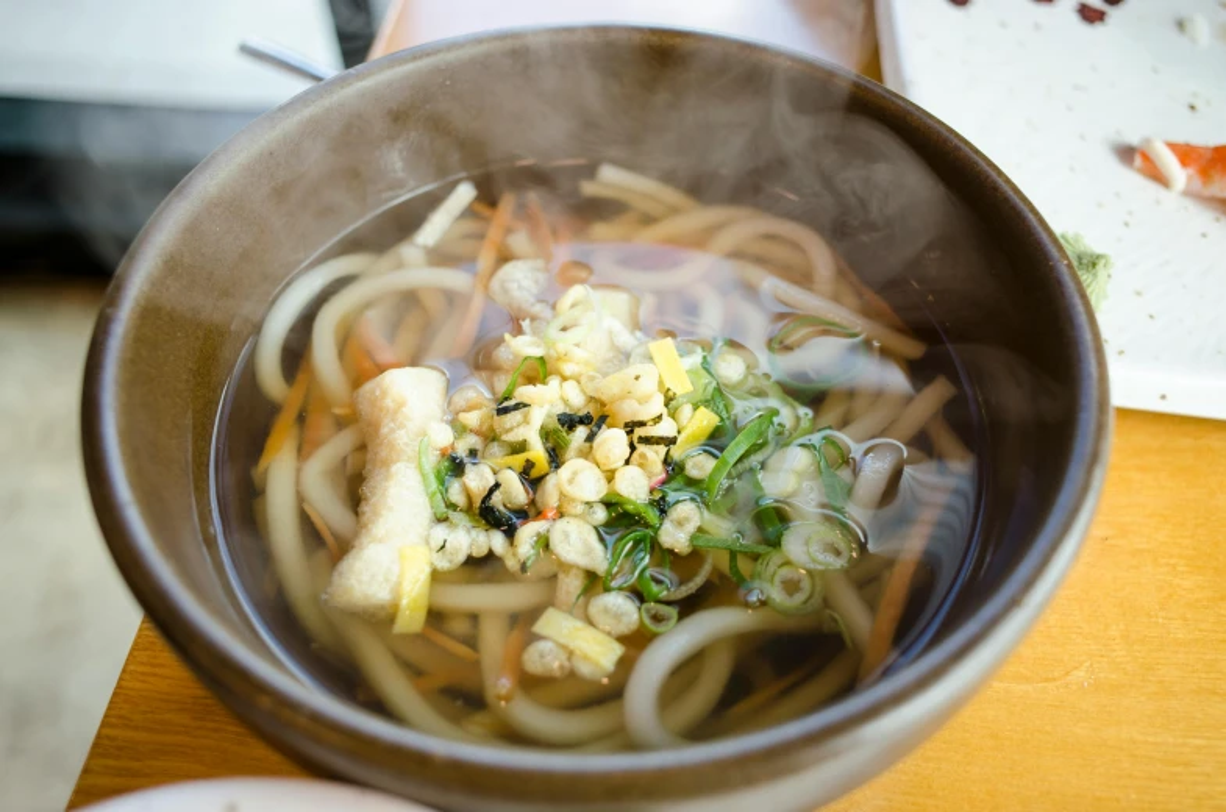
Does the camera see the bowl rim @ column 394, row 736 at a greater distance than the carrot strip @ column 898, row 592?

no

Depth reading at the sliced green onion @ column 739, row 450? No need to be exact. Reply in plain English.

About 10 inches from the camera.

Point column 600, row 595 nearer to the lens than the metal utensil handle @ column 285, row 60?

yes

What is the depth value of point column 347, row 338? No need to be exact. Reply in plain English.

Its depth is about 12 inches.

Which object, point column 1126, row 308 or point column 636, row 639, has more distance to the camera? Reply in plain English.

point column 1126, row 308

